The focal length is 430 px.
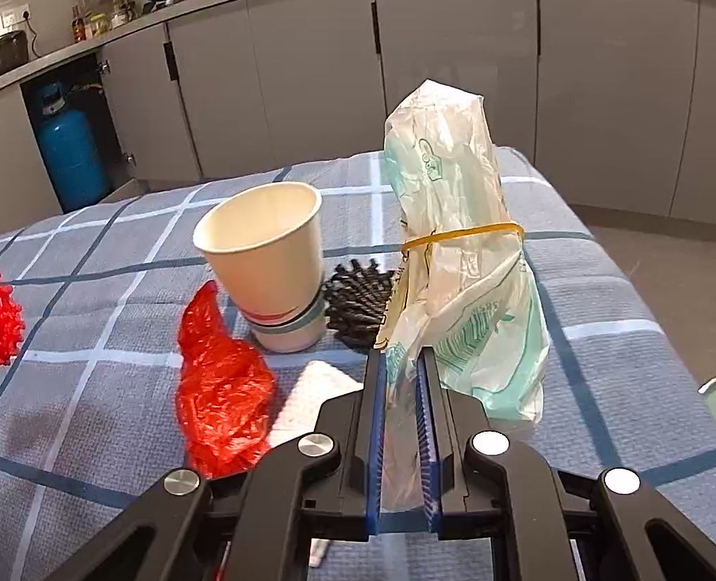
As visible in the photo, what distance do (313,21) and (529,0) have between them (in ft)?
1.978

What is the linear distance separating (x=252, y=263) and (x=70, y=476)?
17.5 cm

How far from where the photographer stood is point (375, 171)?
0.437m

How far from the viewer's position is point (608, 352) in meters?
0.220

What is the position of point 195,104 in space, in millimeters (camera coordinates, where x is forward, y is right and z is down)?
(1409, -614, -669)

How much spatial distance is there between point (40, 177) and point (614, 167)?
1996mm

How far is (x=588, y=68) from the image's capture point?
851mm

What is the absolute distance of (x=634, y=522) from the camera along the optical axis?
5.1 cm

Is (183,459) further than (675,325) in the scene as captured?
No

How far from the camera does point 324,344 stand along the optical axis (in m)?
0.266

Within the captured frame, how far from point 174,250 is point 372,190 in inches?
7.74

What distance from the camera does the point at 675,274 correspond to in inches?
36.23

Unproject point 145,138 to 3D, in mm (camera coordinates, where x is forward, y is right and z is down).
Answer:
(1614, -930, -630)

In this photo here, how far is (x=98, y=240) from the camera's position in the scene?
0.419m

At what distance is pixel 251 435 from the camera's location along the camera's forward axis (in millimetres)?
187

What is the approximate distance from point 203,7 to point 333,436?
151.0cm

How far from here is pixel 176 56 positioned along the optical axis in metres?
1.303

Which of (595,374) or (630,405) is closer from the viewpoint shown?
(630,405)

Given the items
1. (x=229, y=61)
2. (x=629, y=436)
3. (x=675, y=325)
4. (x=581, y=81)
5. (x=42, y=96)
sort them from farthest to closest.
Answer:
1. (x=42, y=96)
2. (x=229, y=61)
3. (x=581, y=81)
4. (x=675, y=325)
5. (x=629, y=436)

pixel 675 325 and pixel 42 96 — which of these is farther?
pixel 42 96

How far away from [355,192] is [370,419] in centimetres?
34.0

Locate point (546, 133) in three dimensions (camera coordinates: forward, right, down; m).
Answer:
(1.013, 0.498, -0.414)

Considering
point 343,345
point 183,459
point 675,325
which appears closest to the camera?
point 183,459
